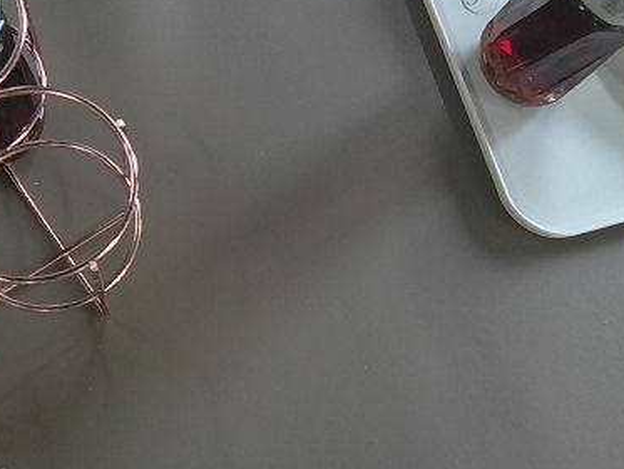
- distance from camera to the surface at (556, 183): 48.8 cm
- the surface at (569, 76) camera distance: 46.0 cm
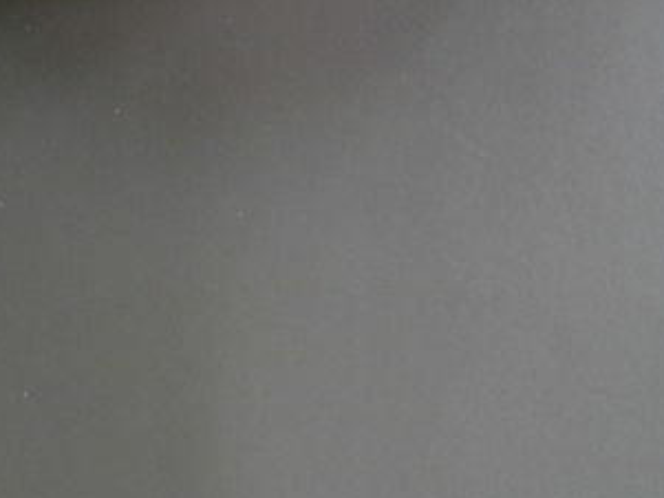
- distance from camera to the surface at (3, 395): 37.0 cm
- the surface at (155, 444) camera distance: 37.0 cm
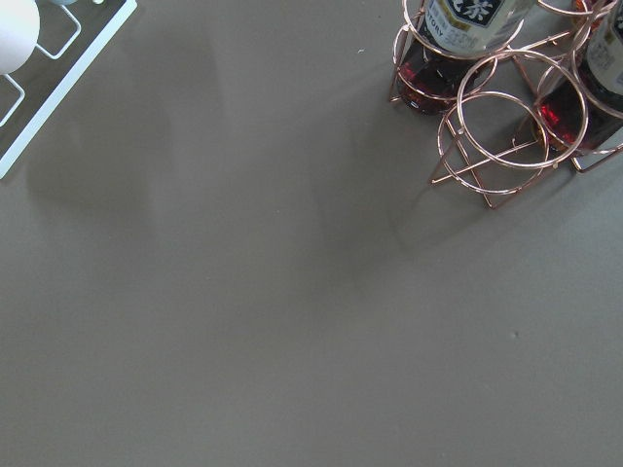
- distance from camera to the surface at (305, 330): 38.4 cm
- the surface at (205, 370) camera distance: 38.0 cm
